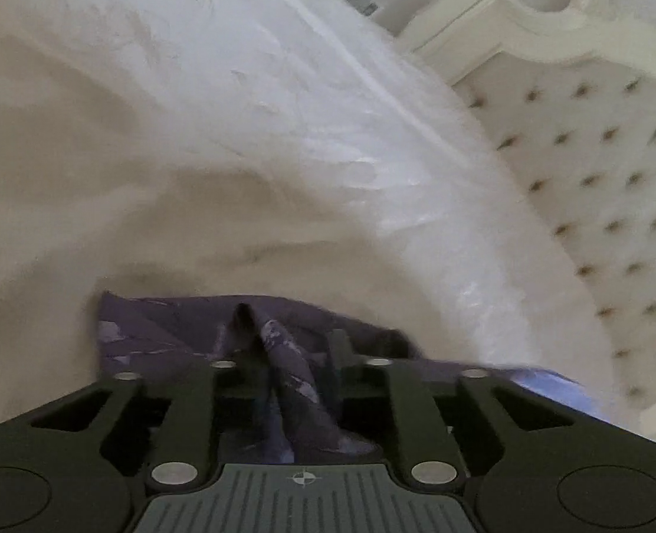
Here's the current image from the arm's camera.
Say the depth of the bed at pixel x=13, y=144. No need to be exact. 17 cm.
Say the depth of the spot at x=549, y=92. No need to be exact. 107 cm.
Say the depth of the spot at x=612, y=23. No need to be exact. 92 cm.
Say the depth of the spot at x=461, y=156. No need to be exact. 86 cm.
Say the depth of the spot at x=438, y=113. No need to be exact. 88 cm.
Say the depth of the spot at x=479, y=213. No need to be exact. 78 cm.
